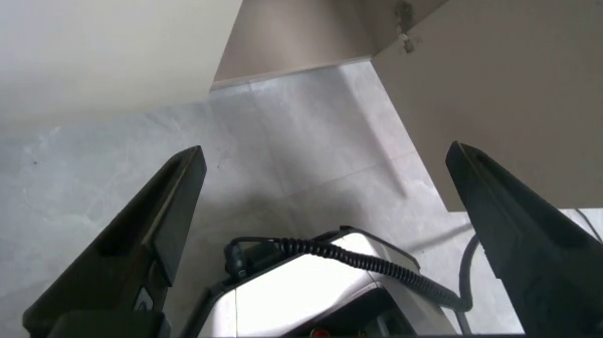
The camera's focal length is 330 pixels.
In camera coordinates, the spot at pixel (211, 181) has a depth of 65 centimeters.
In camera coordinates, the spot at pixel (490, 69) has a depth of 52 centimeters.
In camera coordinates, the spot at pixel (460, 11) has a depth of 52 centimeters.
